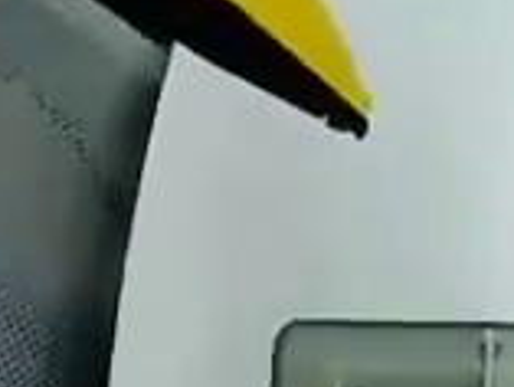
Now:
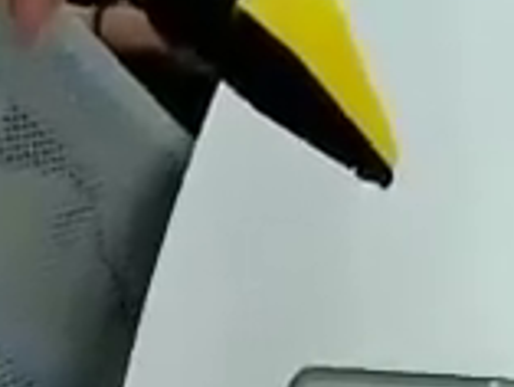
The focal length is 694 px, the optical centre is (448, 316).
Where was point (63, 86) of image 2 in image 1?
[21, 27]
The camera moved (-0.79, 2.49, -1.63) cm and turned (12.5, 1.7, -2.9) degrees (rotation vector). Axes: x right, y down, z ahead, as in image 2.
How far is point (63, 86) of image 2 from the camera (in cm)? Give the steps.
In image 1: (21, 27)
Lens distortion: too large to triangulate
Estimated depth ≈ 25.7 cm
